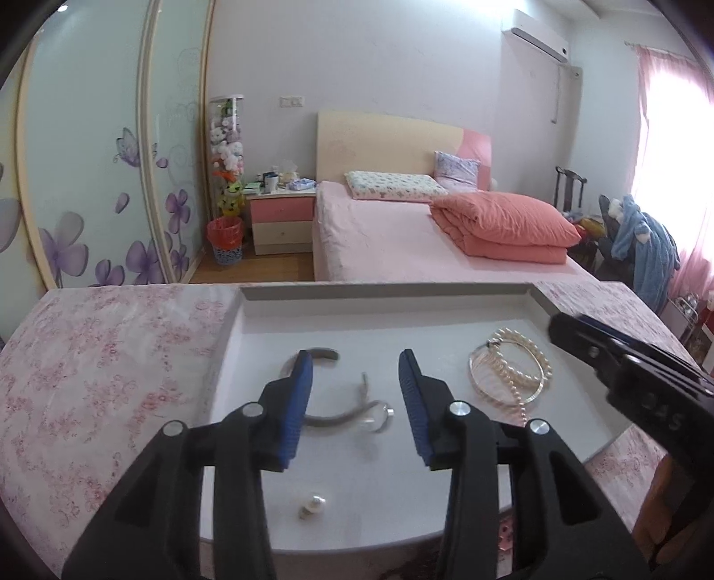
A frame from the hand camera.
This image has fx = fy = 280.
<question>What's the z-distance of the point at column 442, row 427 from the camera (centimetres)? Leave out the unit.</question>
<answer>7.2</answer>
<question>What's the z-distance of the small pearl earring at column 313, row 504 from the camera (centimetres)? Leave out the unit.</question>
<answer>11.2</answer>
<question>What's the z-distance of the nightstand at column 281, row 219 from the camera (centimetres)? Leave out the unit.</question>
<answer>176.9</answer>
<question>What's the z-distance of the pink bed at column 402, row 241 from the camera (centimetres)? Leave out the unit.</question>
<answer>117.6</answer>
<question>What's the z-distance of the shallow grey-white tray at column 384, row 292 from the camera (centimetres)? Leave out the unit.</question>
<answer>25.8</answer>
